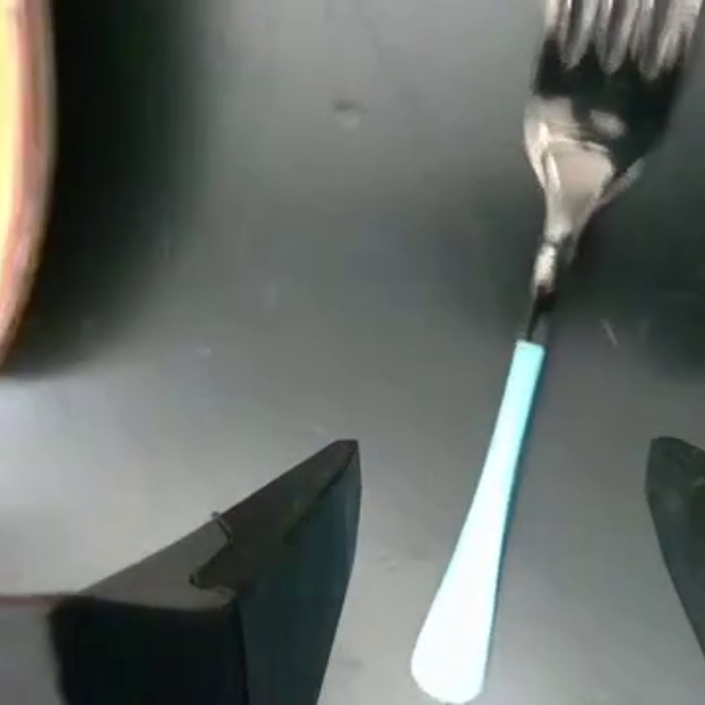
Give a pixel on the blue-handled fork, and its distance along the optical axis in metres. (496, 441), 0.146 m
